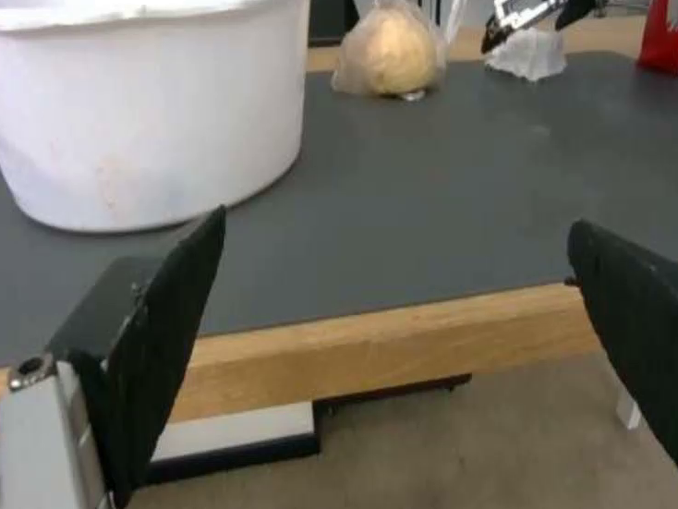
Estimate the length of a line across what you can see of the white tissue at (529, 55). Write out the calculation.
Actual size ≈ 8.2 cm
Edges: (488, 55), (563, 55)
Size in the image = 563 − 488 = 75 px
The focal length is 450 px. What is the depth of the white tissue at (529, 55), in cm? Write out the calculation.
Depth = focal length × actual size ÷ size in the image = 450 × 8.2 ÷ 75 = 49.2 cm
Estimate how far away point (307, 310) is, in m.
0.205
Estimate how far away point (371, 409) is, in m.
1.218
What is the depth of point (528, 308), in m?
0.209
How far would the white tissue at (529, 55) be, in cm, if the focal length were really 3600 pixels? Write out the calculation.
Depth = focal length × actual size ÷ size in the image = 3600 × 8.2 ÷ 75 = 393.6 cm
